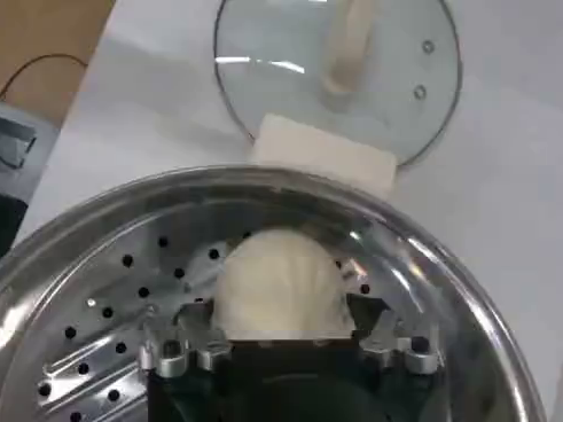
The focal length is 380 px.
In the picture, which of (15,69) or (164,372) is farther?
(15,69)

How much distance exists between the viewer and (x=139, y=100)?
40.7 centimetres

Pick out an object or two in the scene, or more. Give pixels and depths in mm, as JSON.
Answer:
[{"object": "baozi", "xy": [280, 287], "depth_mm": 191}]

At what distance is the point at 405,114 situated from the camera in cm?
41.9

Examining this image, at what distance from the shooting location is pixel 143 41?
417mm

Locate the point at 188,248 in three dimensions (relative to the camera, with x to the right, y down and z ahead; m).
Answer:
(-0.059, 0.024, 0.235)

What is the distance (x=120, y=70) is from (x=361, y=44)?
0.260 metres

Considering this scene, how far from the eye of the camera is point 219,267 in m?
0.237

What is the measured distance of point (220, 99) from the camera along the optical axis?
41.8 centimetres

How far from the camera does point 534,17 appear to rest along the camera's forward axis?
46.7 centimetres

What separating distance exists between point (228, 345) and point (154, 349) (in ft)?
0.083

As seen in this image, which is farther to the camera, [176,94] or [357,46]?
[176,94]

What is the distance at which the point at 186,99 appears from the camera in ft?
1.356

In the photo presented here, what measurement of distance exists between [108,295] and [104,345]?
0.031 metres

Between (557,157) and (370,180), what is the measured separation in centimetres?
37.0

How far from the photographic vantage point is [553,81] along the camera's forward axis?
0.459 metres

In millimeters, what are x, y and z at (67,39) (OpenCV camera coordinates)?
(-660, -526, 1117)

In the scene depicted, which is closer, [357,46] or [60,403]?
[60,403]
